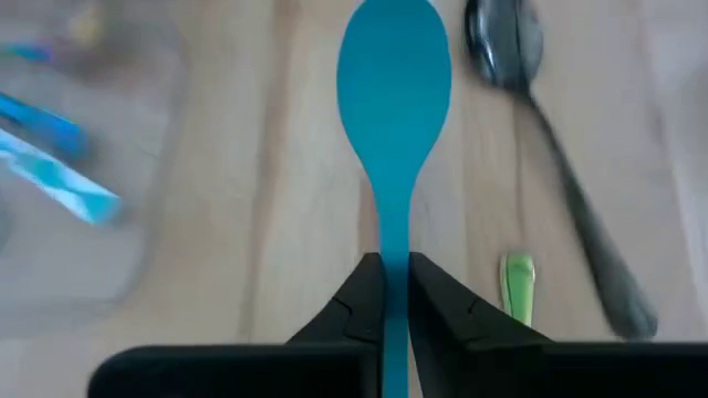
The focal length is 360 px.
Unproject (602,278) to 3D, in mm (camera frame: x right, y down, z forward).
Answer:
(102, 31, 147)

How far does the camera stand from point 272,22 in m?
0.184

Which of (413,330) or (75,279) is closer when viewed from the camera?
(413,330)

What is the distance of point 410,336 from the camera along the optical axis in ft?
0.300

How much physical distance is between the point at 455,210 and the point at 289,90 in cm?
9.7

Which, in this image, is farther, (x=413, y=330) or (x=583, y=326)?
(x=583, y=326)

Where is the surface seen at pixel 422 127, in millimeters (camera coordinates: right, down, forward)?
(18, -21, 101)

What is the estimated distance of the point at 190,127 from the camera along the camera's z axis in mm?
170

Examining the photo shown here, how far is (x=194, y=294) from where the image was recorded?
0.150 meters

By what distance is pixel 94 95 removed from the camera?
0.175 meters

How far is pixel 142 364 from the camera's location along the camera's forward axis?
0.035m

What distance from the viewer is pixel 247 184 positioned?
0.162 m

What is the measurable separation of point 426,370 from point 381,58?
3.20 inches

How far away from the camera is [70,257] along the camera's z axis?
0.509 ft

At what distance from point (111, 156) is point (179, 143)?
33 mm

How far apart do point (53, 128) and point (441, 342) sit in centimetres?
19.9

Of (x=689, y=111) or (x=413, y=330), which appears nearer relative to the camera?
(x=413, y=330)
